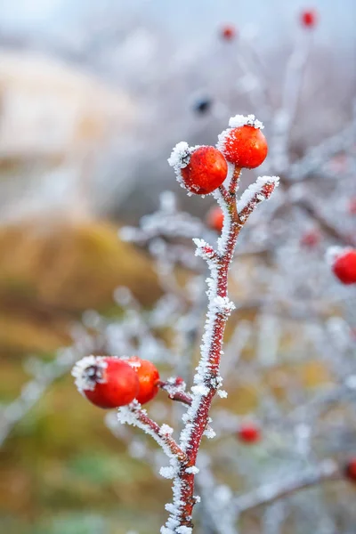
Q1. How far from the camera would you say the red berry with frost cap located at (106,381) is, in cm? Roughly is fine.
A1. 18 centimeters

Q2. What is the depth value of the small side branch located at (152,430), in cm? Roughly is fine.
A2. 19 centimeters

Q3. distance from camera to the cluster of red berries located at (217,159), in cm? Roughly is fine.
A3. 19 centimeters

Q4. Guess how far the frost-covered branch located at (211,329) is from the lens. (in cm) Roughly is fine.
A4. 19 centimeters

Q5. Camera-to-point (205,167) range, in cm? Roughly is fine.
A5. 19 centimeters

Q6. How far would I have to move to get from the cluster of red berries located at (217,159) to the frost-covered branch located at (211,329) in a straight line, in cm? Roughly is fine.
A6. 4 centimeters

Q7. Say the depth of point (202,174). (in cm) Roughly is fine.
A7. 19 centimeters

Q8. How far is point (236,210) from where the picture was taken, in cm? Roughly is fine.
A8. 19 centimeters

